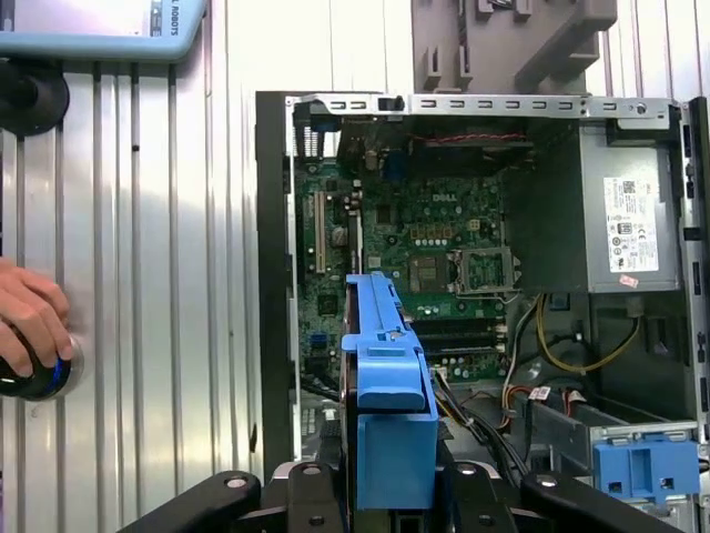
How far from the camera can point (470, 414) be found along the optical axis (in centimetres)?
43.0

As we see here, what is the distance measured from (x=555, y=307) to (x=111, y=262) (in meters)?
0.498

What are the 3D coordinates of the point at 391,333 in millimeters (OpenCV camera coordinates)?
(12, 20, 142)

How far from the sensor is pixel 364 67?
51.0cm

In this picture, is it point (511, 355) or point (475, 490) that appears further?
point (511, 355)

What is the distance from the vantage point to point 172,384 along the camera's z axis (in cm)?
47.3

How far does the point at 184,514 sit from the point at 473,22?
0.574 m

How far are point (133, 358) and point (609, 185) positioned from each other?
488mm

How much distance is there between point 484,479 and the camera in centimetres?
10.8

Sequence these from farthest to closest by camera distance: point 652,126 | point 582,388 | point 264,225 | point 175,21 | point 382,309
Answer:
point 582,388 → point 175,21 → point 652,126 → point 264,225 → point 382,309

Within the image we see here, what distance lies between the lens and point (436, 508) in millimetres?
117

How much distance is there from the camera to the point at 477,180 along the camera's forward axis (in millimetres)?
494

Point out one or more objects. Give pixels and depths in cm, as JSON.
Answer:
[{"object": "knob", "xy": [39, 376], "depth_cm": 42.1}]

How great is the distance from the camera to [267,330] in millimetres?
310

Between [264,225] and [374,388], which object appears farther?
[264,225]

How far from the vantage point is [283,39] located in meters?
0.504

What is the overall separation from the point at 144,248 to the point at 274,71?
246 mm

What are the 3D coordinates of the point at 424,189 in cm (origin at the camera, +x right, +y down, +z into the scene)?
(8.0, -9.1, 48.7)
